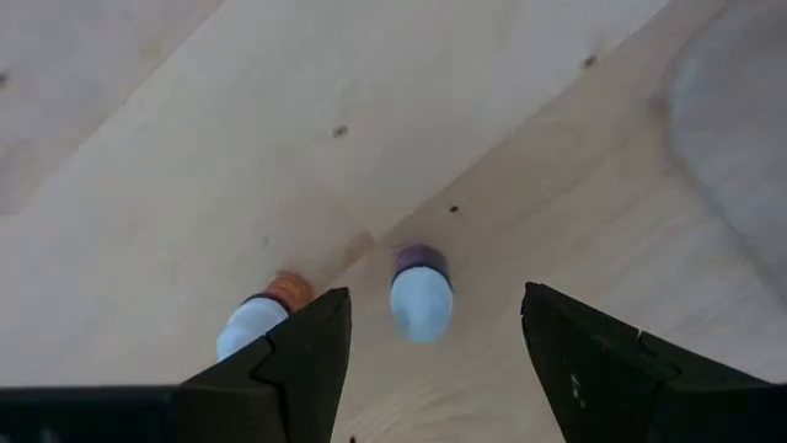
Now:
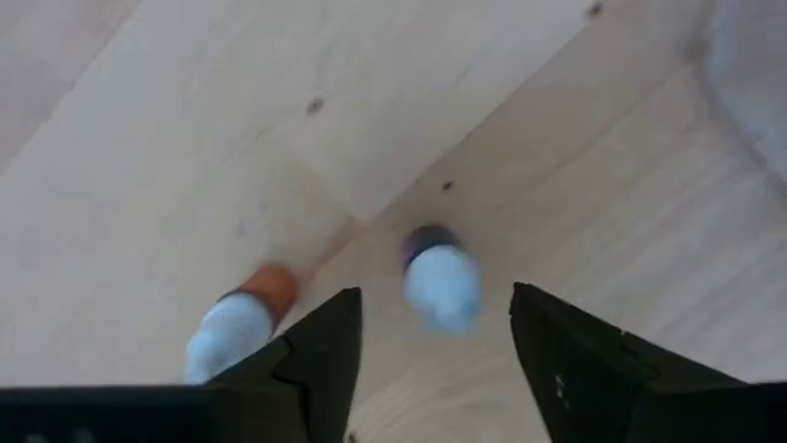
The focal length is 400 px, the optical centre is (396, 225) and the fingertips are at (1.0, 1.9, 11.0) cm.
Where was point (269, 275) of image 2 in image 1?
[288, 282]
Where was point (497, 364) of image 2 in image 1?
[493, 377]
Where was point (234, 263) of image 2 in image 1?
[254, 272]
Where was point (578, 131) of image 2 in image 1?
[568, 169]
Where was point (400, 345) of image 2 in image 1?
[404, 353]
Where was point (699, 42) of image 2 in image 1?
[662, 103]
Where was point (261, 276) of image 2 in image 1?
[280, 283]
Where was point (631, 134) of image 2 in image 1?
[610, 177]
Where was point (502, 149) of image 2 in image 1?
[502, 180]
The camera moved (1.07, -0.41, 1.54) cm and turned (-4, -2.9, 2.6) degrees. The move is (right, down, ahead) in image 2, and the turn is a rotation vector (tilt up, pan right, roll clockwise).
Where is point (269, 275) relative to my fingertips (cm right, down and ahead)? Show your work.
Match in image 1: (288, 282)
Lens distortion: small
Without the rotation = (288, 282) rotated by (4, 2.9, -2.6) degrees = (312, 258)
Disparity in x = 312 - 269 = 43 px
Pixels from centre = 312 - 396 = -84 px
Depth = (focal length * move right - pixels from centre * move ahead) / disparity = (400 * 1.07 - (-84) * 1.54) / 43 = (428 - (-129.36)) / 43 = 557.36 / 43 = 13.0 cm
Right of the camera = (x - centre x) * depth / focal length = (269 - 396) * 13.0 / 400 = -4.1 cm
Down from the camera = (y - centre y) * depth / focal length = (275 - 225) * 13.0 / 400 = 1.6 cm
Offset = (right, down, depth) - fingertips = (-4.1, 1.6, 13.0) - (1.0, 1.9, 11.0) = (-5.1, -0.3, 2.0) cm
Between the fingers? no
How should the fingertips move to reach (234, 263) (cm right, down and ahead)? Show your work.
Match in image 1: (254, 272)
Lens distortion: small
Without the rotation = (254, 272) rotated by (4, 2.9, -2.6) degrees = (279, 249)
Disparity in x = 279 - 234 = 45 px
Pixels from centre = 279 - 396 = -117 px
Depth = (focal length * move right - pixels from centre * move ahead) / disparity = (400 * 1.07 - (-117) * 1.54) / 45 = (428 - (-180.18)) / 45 = 608.18 / 45 = 13.5 cm
Right of the camera = (x - centre x) * depth / focal length = (234 - 396) * 13.5 / 400 = -5.5 cm
Down from the camera = (y - centre y) * depth / focal length = (263 - 225) * 13.5 / 400 = 1.3 cm
Offset = (right, down, depth) - fingertips = (-5.5, 1.3, 13.5) - (1.0, 1.9, 11.0) = (-6.5, -0.6, 2.5) cm
Between the fingers? no
